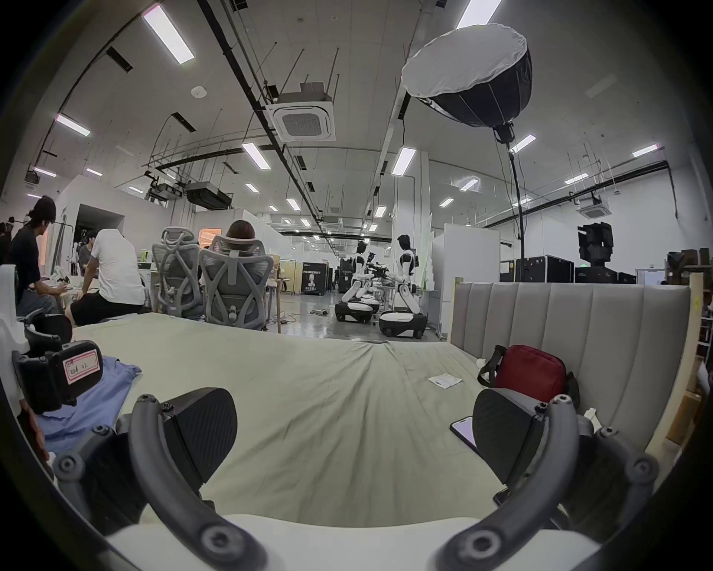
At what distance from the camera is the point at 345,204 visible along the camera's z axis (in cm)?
783.0

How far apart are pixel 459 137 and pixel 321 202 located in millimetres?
5429

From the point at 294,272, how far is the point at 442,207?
18.473 feet

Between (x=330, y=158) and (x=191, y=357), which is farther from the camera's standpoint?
(x=330, y=158)

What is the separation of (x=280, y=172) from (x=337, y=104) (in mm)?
3240

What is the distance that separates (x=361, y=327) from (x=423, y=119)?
507.9 cm

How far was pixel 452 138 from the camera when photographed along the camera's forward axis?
446.4 cm

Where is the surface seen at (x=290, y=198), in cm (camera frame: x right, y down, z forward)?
(-236.1, -313.8, 695.8)

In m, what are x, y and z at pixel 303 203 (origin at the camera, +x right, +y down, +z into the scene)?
(-2.013, -3.123, 7.536)

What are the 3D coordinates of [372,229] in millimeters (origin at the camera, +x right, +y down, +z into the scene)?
(568, -2060, 7513)

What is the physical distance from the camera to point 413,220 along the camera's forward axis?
19.506 ft

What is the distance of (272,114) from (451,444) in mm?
3892

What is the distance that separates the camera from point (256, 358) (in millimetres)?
702

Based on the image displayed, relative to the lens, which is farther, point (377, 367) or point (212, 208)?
point (212, 208)

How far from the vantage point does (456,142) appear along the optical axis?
15.090ft

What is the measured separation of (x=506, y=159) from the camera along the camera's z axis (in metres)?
4.606

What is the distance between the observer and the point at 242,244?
3.818 feet

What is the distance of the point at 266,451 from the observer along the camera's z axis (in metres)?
0.280

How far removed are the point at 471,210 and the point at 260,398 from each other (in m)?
8.168

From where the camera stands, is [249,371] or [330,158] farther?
[330,158]

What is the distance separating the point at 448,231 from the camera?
9.822ft

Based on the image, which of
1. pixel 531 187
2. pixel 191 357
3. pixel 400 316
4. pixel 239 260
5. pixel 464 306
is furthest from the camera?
pixel 531 187

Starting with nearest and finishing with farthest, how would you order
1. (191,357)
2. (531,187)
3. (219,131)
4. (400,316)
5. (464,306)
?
(191,357), (464,306), (400,316), (219,131), (531,187)
